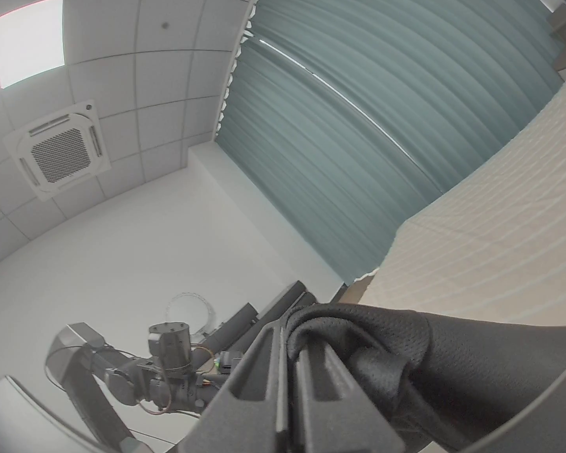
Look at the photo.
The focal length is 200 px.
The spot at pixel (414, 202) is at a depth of 1.6 m.
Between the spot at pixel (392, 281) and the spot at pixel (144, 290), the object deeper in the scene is the spot at pixel (144, 290).
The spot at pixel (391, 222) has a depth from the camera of 1.8 m.
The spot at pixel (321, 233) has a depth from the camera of 2.5 m.
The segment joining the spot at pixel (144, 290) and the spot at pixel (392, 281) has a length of 2.4 m.
